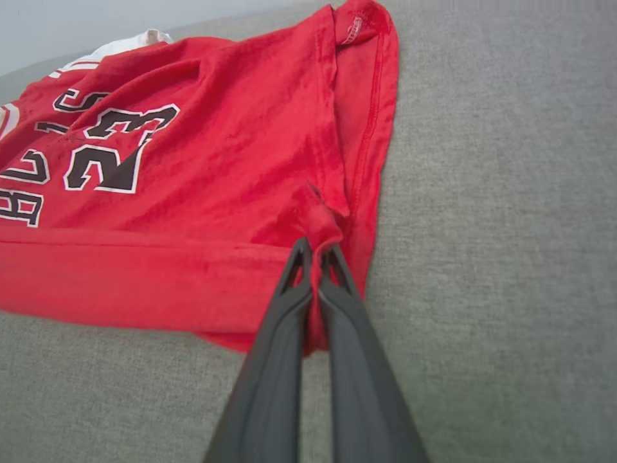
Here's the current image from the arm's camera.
Weighing the point at <472, 189> against the point at <391, 35> for camera distance, the nearer is the point at <472, 189>.
The point at <62, 133> lies at roughly 10.3 inches from the camera.
The distance from the point at <250, 266> to the point at <473, 401> is 4.4 inches.
The camera sees the point at <2, 182> at a depth of 9.6 inches.
Along the camera's viewing axis, the point at <473, 401> is 4.9 inches out.
